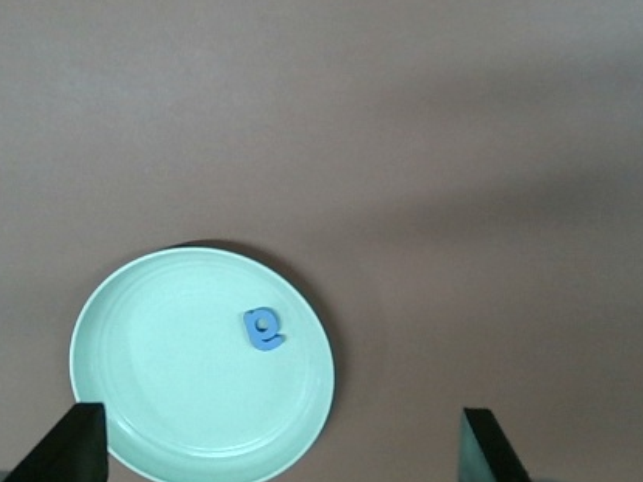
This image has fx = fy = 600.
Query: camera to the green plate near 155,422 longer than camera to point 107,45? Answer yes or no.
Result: yes
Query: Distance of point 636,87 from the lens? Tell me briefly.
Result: Around 415 millimeters.
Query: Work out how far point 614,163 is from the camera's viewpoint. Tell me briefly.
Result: Somewhere near 429 millimeters.
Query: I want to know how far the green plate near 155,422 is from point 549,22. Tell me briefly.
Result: approx 423 millimeters
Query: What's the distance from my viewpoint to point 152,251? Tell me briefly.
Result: That's 459 millimeters.
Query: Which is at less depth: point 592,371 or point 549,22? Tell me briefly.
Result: It's point 549,22.
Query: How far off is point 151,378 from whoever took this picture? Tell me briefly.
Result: It's about 481 millimeters away.
